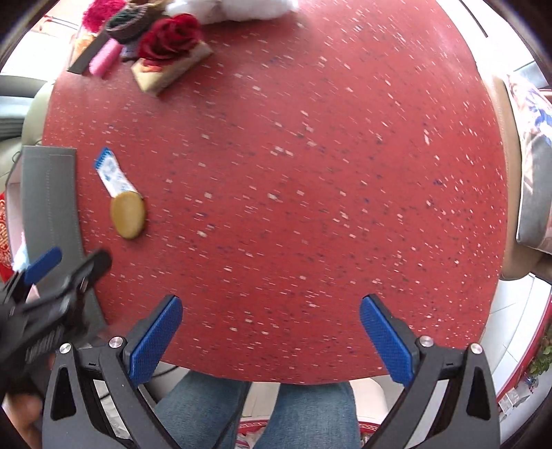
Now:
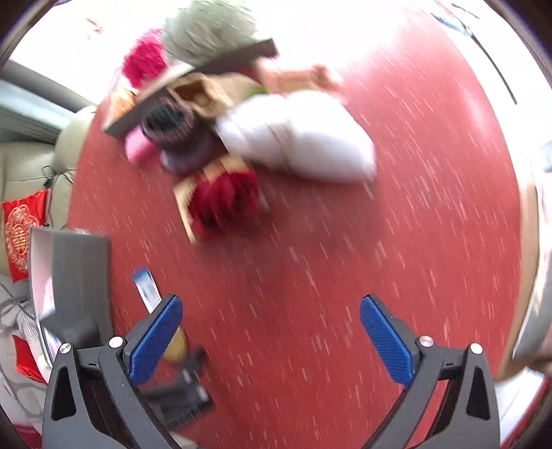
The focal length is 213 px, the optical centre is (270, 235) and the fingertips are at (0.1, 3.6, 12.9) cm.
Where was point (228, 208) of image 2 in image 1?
[173, 38]
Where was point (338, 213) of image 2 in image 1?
[275, 40]
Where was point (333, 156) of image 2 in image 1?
[262, 0]
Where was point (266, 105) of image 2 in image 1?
out of view
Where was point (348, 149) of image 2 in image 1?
out of view
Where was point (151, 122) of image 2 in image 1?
[113, 23]
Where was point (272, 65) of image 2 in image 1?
out of view
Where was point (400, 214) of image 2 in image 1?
[334, 36]
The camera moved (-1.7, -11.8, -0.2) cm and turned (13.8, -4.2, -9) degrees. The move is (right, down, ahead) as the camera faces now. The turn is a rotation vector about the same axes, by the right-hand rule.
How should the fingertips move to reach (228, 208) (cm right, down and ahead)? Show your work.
In image 1: (173, 38)
Lens distortion: too large to triangulate
Depth ≈ 15.8 cm
Right of the camera = (x - centre x) × depth / focal length = (228 - 270) × 15.8 / 213 = -3.1 cm
Down from the camera = (y - centre y) × depth / focal length = (208 - 235) × 15.8 / 213 = -2.0 cm
From the fingertips = (right, down, depth) - fingertips = (-3.1, -2.0, 15.8) - (0.1, 3.6, 12.9) = (-3.2, -5.6, 2.9) cm
Between the fingers? no
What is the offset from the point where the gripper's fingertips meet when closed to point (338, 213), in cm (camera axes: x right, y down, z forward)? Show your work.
In image 1: (275, 40)
Lens distortion: too large to triangulate
Depth ≈ 17.0 cm
Right of the camera ≈ 5.7 cm
Down from the camera ≈ -1.9 cm
From the fingertips = (right, down, depth) - fingertips = (5.7, -1.9, 17.0) - (0.1, 3.6, 12.9) = (5.6, -5.5, 4.1) cm
Between the fingers? no
